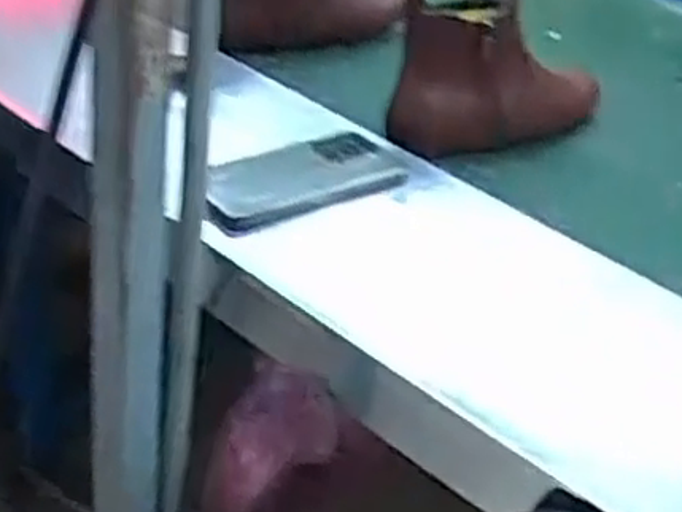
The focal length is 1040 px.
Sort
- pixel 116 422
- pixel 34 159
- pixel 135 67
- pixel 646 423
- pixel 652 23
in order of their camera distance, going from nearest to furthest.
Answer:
pixel 135 67, pixel 116 422, pixel 646 423, pixel 34 159, pixel 652 23

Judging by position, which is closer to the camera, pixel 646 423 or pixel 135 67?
pixel 135 67

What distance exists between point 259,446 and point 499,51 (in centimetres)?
46.1

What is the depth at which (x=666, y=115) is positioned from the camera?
117.7cm

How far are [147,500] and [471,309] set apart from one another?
30.6 cm

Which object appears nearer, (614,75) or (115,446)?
(115,446)

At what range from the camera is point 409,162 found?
85.5cm

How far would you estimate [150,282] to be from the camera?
0.594 m

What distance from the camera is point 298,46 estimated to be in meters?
1.153

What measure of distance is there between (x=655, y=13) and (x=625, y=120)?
13.49 inches

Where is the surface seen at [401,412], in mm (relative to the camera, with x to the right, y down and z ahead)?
(37, 95, 628)

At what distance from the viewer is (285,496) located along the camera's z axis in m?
1.100

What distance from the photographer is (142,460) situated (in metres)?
0.642

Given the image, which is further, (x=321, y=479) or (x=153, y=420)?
(x=321, y=479)

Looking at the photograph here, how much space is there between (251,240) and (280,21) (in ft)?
1.331

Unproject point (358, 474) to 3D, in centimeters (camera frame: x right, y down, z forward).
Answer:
(1.8, 22.7, 106.8)

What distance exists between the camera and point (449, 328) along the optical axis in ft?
2.707

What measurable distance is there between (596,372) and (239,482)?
0.514 meters

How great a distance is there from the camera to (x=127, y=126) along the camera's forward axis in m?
0.530

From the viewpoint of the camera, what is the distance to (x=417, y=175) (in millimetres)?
848

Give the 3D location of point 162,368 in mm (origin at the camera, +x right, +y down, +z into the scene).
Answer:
(-108, 68, 628)

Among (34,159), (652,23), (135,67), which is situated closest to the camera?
(135,67)

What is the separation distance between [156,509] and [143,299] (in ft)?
0.490
